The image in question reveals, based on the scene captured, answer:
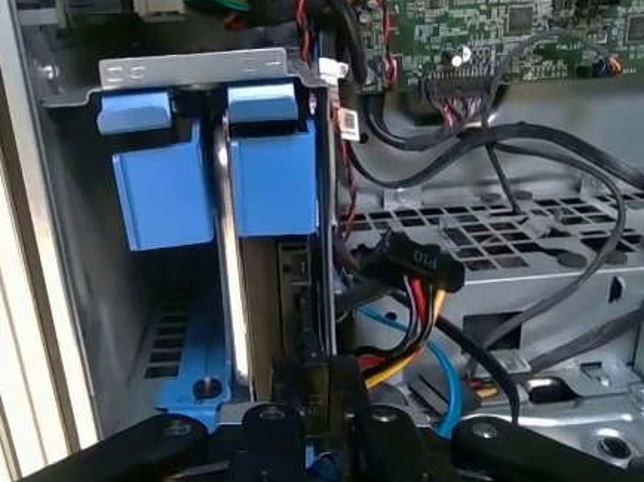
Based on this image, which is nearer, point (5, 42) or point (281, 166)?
point (5, 42)

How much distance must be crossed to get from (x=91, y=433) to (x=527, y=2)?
25.5 centimetres

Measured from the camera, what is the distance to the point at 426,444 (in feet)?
0.359

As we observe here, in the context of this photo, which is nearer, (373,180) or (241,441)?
(241,441)

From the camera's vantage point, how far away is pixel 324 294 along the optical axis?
0.549ft

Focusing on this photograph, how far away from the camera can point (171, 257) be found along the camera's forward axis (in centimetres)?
30.2

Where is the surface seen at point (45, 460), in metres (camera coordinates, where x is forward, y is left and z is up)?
(0.366, 0.176, -0.140)

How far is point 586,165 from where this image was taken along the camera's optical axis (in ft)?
1.027

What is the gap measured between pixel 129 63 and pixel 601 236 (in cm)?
21.5

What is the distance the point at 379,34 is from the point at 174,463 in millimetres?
223

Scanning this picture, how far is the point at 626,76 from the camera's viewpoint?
0.305 meters

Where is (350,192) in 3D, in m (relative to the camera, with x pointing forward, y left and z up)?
(0.296, -0.014, 0.025)

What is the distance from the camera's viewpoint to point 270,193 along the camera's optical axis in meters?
0.149

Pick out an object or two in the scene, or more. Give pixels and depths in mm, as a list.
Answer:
- disk (272, 181): 148 mm

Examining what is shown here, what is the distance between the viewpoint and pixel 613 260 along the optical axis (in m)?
0.244

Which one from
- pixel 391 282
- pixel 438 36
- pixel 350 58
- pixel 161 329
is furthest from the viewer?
pixel 438 36

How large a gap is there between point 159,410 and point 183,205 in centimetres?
8.6

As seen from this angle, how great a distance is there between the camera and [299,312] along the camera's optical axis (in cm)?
16.9
